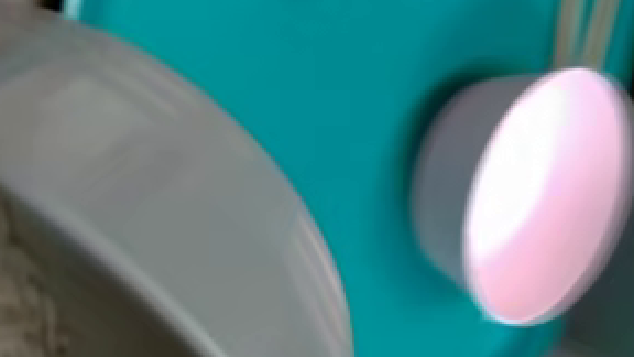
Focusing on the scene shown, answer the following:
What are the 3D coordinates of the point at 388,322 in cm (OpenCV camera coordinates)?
(3.5, 6.9, 34.3)

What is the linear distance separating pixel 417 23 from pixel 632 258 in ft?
0.670

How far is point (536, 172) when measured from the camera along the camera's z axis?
36.7 cm

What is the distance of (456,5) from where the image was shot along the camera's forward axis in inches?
12.48

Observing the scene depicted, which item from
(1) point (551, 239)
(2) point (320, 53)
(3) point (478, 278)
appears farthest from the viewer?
(1) point (551, 239)

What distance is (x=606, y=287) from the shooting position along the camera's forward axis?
0.415m

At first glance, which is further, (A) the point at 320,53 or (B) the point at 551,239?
(B) the point at 551,239

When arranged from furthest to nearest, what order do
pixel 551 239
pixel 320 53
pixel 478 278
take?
1. pixel 551 239
2. pixel 478 278
3. pixel 320 53

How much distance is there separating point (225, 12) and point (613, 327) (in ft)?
0.973

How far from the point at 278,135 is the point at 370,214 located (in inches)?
2.55

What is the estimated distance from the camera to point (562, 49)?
36.9 cm

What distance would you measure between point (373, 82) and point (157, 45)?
3.84 inches

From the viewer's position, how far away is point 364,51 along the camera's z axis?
0.958 ft

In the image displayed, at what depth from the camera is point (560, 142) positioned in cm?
36.3

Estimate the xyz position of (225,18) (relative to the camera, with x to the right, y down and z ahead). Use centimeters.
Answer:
(-3.2, -5.6, 25.2)

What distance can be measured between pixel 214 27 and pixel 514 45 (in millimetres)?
165

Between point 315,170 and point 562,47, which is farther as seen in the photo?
point 562,47

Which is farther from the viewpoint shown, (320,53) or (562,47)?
(562,47)

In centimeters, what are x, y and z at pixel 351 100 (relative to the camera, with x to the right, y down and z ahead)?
(1.4, -3.2, 29.4)

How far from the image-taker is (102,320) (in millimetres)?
119

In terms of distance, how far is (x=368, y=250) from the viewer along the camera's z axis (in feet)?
1.057

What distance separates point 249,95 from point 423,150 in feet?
0.319

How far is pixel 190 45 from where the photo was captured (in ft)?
0.808
